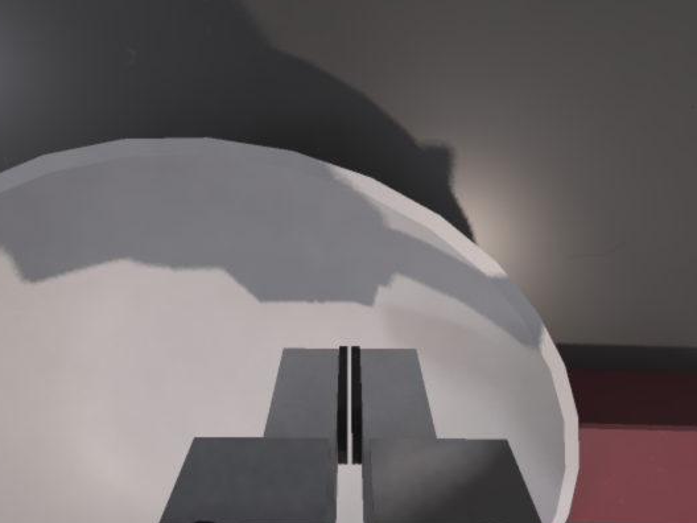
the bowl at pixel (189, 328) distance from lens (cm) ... 14
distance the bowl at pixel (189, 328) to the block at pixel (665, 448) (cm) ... 13
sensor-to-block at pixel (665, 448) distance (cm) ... 13
